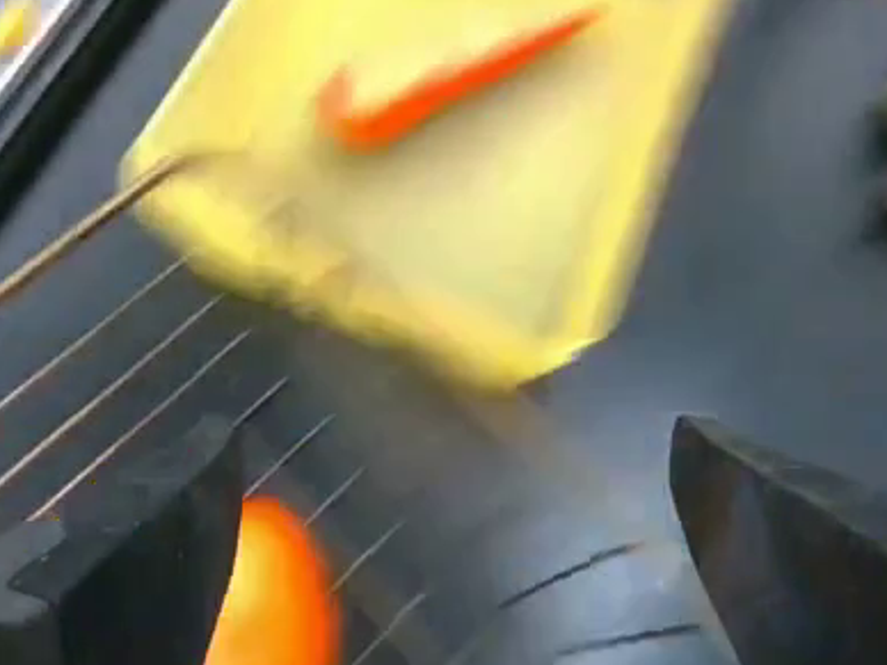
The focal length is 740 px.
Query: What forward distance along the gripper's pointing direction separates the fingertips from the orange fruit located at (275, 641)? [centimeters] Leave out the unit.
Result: 7.9
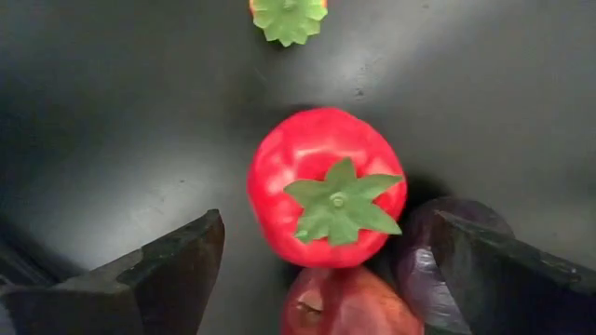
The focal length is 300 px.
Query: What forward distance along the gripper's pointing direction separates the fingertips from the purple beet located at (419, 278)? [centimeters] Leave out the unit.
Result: 1.3
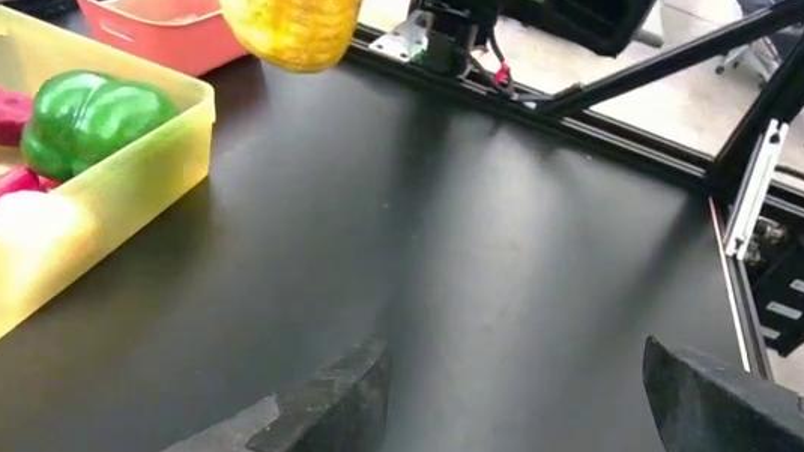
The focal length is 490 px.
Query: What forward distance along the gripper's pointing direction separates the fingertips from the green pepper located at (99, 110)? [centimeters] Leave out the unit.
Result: 20.5
